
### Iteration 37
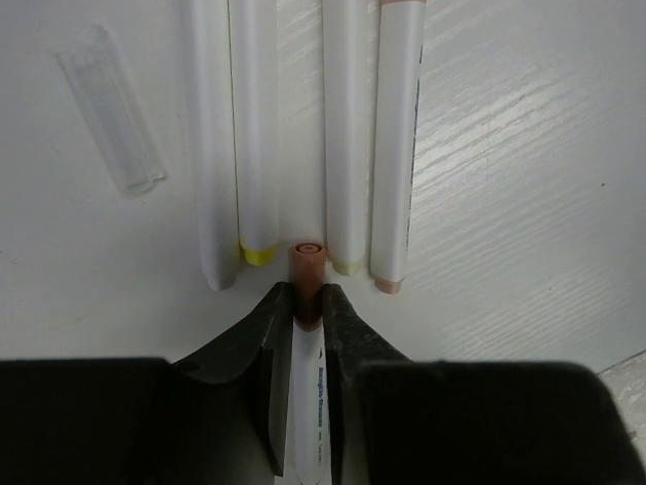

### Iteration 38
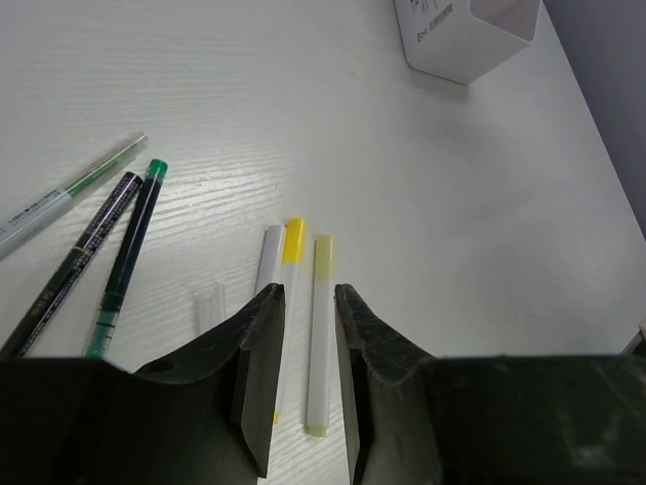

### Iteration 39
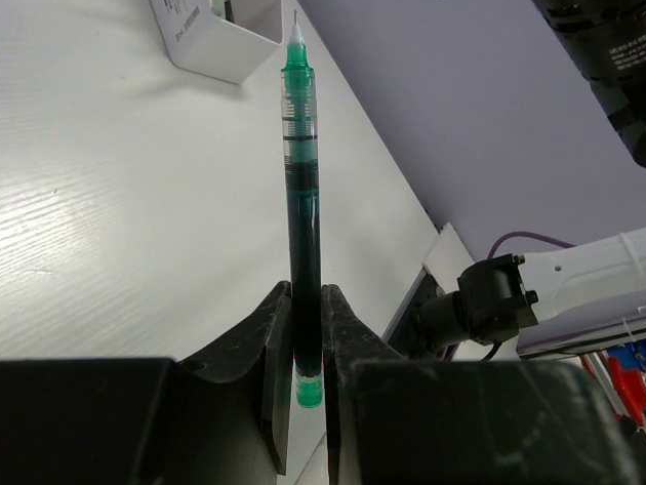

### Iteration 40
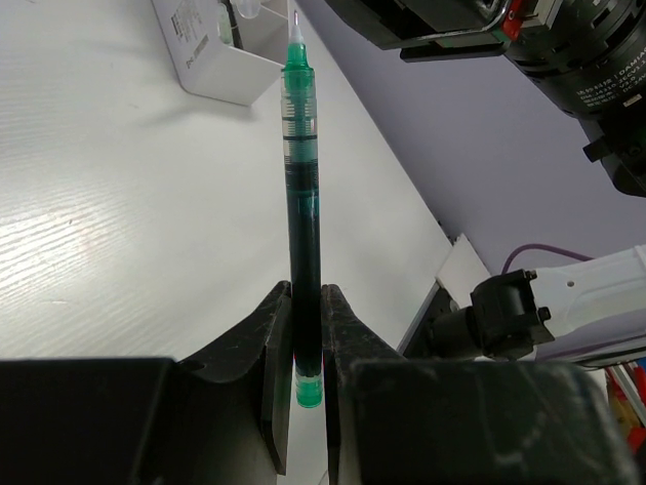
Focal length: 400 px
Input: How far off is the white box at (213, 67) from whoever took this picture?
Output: approx. 377 millimeters
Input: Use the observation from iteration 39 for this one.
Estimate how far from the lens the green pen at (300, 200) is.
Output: approx. 116 millimeters
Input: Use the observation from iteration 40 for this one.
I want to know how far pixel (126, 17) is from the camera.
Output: approx. 389 millimeters
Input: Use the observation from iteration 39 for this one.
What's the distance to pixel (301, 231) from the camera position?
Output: approx. 119 millimeters
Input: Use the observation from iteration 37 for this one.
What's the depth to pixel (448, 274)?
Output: approx. 155 millimeters
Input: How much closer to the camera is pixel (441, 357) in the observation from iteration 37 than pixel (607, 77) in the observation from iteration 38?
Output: 422 millimeters
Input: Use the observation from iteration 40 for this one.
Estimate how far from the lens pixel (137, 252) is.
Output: approx. 295 millimeters
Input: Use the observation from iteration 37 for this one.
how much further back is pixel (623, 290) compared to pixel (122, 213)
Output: approx. 38 millimeters
